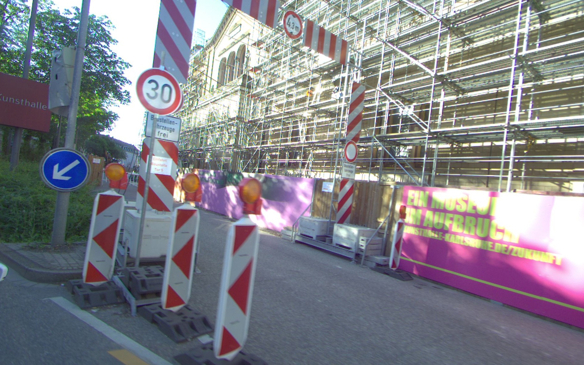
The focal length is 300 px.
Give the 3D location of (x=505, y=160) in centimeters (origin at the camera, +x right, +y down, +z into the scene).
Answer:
(680, -66, 968)

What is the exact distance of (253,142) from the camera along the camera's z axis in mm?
23804

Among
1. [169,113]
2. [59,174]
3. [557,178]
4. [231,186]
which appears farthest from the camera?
[231,186]

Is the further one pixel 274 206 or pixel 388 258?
pixel 274 206

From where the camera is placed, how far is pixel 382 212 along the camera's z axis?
800 centimetres

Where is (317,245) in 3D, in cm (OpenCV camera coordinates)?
(71, 169, 847)

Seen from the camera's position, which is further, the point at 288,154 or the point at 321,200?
the point at 288,154

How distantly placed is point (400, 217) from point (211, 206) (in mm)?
10137

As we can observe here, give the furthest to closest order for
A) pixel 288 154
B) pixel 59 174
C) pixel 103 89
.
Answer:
pixel 288 154 > pixel 103 89 > pixel 59 174

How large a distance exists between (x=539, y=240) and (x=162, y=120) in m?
6.59

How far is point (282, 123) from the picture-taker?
1927cm

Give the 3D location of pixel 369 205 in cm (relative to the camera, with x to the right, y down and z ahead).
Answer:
(214, 61, 841)

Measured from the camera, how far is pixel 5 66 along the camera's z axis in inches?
723

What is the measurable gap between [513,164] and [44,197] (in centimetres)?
1251

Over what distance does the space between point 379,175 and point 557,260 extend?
433 inches

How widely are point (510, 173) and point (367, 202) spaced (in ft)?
21.7

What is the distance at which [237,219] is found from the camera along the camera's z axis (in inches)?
517

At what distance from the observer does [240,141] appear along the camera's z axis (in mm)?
24215

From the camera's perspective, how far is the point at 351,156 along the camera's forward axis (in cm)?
857

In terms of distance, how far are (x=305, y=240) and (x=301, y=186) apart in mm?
2156

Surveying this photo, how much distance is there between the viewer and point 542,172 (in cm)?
1042

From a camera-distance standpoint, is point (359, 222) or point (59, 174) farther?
point (359, 222)

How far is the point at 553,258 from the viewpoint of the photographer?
5063 millimetres
